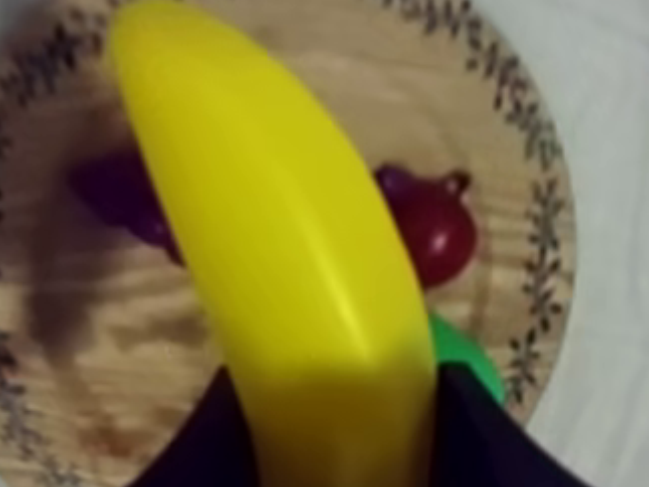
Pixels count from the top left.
foreground pick, pixel x=79, y=83 vs pixel x=607, y=159 - pixel x=79, y=83
pixel x=579, y=371 camera range - 17 inches
camera range to pixel x=609, y=59 - 16 inches
pixel x=467, y=7 depth (from camera) - 15 inches
straight-line distance pixel x=607, y=159 to pixel x=467, y=7 - 5 inches
